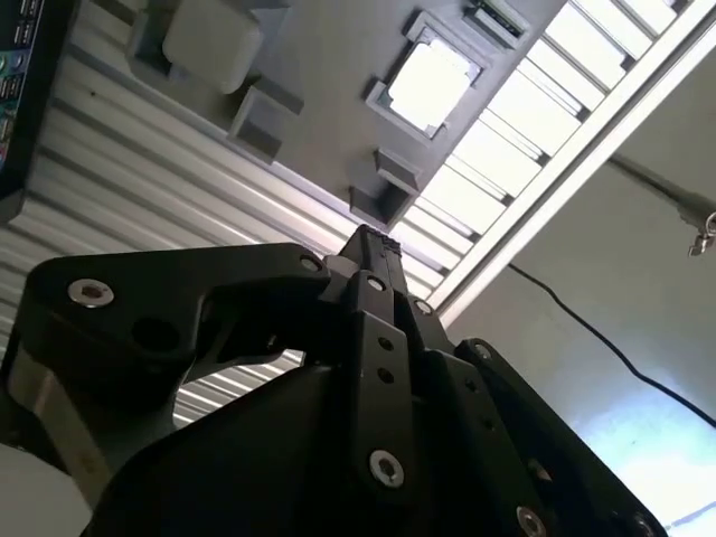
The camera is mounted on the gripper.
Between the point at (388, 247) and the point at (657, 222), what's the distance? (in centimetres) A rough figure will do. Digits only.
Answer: 145
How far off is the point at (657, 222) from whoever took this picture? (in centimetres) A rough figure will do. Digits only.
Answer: 130
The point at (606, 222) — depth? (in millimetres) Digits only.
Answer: 1300
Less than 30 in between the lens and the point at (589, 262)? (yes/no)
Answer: no
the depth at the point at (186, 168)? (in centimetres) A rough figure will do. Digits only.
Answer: 33
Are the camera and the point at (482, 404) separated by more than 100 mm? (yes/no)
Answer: no
